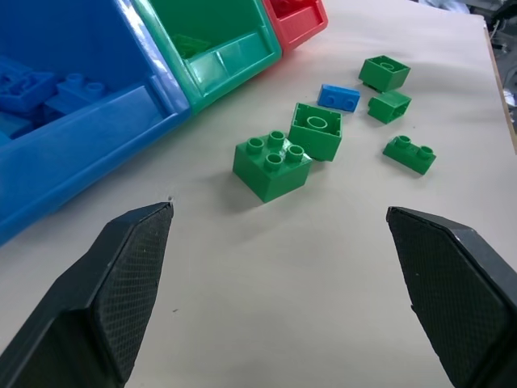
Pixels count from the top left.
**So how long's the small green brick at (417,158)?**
3.1 cm

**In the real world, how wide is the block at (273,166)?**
4.0 cm

